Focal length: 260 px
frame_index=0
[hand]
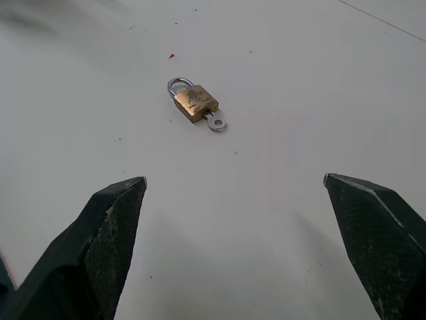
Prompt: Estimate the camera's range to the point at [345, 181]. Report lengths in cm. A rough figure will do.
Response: 9 centimetres

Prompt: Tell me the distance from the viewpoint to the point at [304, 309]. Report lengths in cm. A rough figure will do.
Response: 11 centimetres

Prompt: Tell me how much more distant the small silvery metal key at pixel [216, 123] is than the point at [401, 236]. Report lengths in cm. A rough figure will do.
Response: 11 centimetres

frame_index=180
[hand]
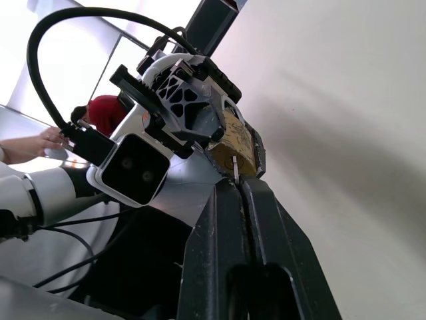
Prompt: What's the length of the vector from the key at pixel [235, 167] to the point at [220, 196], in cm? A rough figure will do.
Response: 3 centimetres

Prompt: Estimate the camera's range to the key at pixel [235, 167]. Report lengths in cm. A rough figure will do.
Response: 11 centimetres

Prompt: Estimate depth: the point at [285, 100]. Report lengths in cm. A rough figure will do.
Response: 34 centimetres

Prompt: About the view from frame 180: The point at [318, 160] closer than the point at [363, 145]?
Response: no

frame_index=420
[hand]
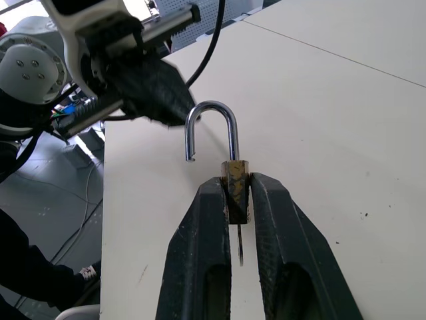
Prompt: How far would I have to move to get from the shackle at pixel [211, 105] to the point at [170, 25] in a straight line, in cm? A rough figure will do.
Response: 8 centimetres

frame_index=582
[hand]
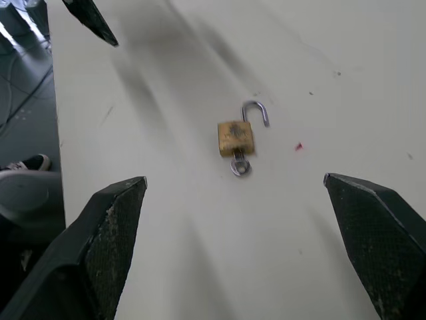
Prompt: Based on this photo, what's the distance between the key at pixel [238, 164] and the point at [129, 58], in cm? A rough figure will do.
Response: 16 centimetres

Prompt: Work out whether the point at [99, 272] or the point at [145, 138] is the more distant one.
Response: the point at [145, 138]

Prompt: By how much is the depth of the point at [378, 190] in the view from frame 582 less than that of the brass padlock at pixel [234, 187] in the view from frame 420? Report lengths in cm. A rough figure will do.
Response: 2 centimetres

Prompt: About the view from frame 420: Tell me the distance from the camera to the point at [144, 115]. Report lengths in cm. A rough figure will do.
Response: 17 centimetres

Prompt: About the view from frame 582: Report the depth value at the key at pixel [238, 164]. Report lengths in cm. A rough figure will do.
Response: 18 centimetres

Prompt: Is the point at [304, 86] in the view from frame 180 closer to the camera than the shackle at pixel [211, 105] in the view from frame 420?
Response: no

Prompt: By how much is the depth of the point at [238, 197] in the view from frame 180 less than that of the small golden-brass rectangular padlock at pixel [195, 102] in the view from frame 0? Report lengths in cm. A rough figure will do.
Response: 9 centimetres

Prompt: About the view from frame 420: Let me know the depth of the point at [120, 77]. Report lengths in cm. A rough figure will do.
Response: 15 centimetres

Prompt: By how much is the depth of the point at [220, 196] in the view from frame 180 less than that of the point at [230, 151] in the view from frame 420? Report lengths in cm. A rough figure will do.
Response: 3 centimetres

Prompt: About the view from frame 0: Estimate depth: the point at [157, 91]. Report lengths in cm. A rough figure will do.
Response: 18 centimetres

